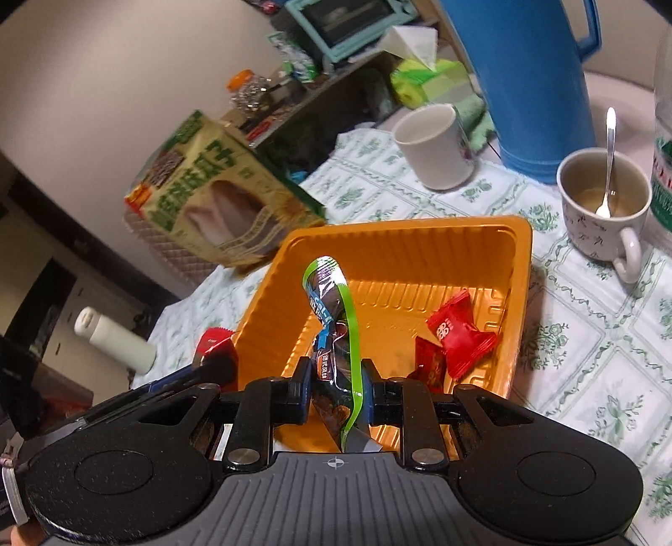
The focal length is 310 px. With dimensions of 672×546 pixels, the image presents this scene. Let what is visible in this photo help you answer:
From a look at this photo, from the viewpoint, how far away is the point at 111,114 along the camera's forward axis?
875mm

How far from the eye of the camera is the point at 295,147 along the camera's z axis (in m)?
1.238

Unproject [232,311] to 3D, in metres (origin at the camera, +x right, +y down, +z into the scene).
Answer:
(-0.165, 0.033, 0.486)

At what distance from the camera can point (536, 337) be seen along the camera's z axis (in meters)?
0.214

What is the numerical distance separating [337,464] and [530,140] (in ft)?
1.130

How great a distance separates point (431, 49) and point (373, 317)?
44.9 cm

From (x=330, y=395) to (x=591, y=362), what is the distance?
202mm

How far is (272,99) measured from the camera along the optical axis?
0.953 metres

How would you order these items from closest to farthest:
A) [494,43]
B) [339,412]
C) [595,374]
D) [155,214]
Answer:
[339,412] → [595,374] → [494,43] → [155,214]

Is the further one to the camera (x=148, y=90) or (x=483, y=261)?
(x=148, y=90)

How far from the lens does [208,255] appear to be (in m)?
0.476

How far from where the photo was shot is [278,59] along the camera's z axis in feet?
3.318

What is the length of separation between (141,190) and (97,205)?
1.044m

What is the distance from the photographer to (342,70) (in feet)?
2.823

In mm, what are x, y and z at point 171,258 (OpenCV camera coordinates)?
(-636, -123, 1099)

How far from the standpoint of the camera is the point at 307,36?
0.818m

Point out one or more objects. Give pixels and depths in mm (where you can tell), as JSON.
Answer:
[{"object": "green-edged dark snack packet", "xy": [334, 319], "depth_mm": 135}, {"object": "white flask", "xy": [114, 340], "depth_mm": 511}, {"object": "spoon", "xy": [605, 198]}]

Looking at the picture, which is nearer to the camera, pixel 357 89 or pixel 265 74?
pixel 265 74
